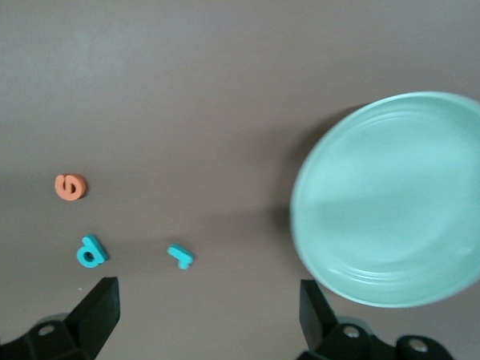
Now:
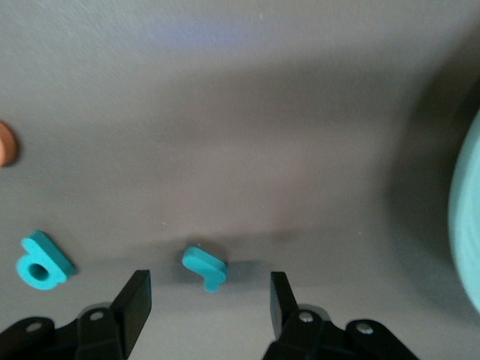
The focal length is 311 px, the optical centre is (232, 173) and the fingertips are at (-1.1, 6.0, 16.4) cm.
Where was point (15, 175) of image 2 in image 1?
[84, 202]
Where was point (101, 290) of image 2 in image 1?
[121, 270]
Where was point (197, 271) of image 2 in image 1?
[175, 256]
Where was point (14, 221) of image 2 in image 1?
[80, 228]
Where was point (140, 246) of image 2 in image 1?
[145, 242]
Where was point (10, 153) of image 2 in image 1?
[83, 191]
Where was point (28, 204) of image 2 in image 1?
[88, 218]
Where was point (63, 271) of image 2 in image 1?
[103, 256]
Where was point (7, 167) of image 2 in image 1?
[80, 199]
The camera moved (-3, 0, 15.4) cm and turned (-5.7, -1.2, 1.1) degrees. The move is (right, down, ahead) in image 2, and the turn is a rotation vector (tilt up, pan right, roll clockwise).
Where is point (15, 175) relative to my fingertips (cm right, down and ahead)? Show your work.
In image 1: (84, 202)
Lens distortion: small
With the camera's turn undone = (84, 202) rotated by (5.7, 1.2, -1.1) degrees = (93, 174)
Disparity in x = 93 - 15 = 78 px
Pixels from centre = 93 - 232 = -139 px
Depth = (focal length * move right - pixels from centre * move ahead) / disparity = (311 * (-3) - (-139) * 15.4) / 78 = (-933 - (-2140.6)) / 78 = 1207.6 / 78 = 15.5 cm
Right of the camera ~ -11.0 cm
Down from the camera ~ 0.1 cm
Offset = (right, down, depth) - fingertips = (-11.0, 0.1, 15.5) - (-1.1, 6.0, 16.4) = (-9.9, -5.9, -0.9) cm
Between the fingers? no
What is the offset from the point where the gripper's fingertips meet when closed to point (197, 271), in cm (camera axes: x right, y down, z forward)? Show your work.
In image 1: (175, 256)
Lens distortion: small
With the camera's turn undone = (175, 256) rotated by (5.7, 1.2, -1.1) degrees = (184, 224)
Disparity in y = 224 - 271 = -47 px
Pixels from centre = 224 - 173 = 51 px
Depth = (focal length * move down - pixels from centre * move ahead) / disparity = (311 * 0 - 51 * 15.4) / (-47) = (0 - 785.4) / (-47) = -785.4 / (-47) = 16.7 cm
Right of the camera = (x - centre x) * depth / focal length = (197 - 232) * 16.7 / 311 = -1.9 cm
Down from the camera = (y - centre y) * depth / focal length = (271 - 173) * 16.7 / 311 = 5.3 cm
Offset = (right, down, depth) - fingertips = (-1.9, 5.3, 16.7) - (-1.1, 6.0, 16.4) = (-0.8, -0.7, 0.3) cm
Between the fingers? yes
